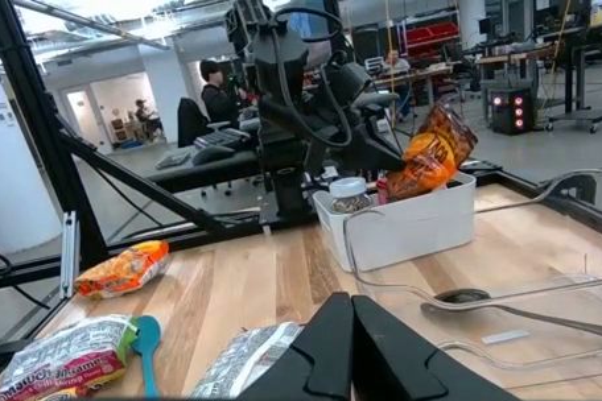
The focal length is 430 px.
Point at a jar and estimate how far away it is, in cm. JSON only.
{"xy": [347, 189], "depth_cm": 52.1}
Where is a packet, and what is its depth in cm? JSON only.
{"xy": [119, 276], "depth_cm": 61.1}
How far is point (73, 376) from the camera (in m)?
0.396
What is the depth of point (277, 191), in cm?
75.1
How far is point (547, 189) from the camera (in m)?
0.643
